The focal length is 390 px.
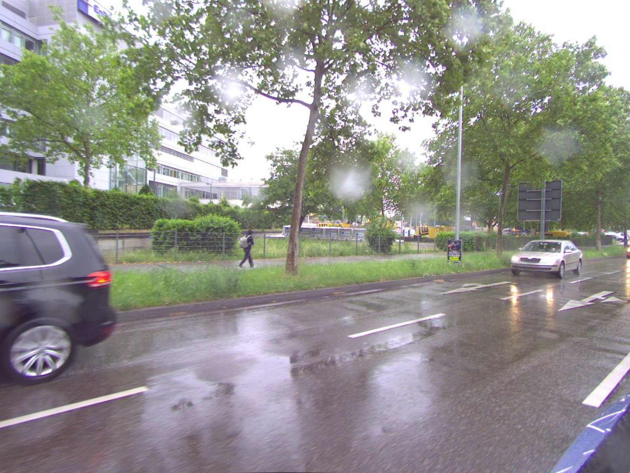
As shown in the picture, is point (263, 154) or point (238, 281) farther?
point (263, 154)

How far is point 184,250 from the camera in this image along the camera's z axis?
1847cm

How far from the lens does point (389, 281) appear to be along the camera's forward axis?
1191 cm

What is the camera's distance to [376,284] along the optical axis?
11430mm

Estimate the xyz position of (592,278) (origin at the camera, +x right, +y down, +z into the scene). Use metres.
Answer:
(10.28, 1.49, 15.38)

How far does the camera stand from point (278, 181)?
31091 millimetres

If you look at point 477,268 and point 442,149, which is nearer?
point 477,268

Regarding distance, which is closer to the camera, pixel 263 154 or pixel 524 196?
pixel 524 196

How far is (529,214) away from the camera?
2860cm

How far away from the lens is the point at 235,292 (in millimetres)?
8294

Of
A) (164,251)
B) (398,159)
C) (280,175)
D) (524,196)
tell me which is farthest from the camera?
(398,159)

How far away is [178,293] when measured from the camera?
767 centimetres

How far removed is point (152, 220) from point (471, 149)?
18938 millimetres

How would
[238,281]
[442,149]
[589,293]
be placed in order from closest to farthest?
[238,281] → [589,293] → [442,149]

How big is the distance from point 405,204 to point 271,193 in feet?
86.6

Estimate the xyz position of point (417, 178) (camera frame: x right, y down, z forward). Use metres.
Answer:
(7.01, -3.84, 27.40)

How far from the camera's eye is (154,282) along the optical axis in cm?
819

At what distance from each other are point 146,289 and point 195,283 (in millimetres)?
959

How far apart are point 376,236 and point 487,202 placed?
2211 cm

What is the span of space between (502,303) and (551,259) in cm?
822

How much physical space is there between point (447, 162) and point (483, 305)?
566 inches

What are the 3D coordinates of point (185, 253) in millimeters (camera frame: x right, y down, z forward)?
(-6072, 773, 17871)

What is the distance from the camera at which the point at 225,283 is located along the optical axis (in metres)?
7.97
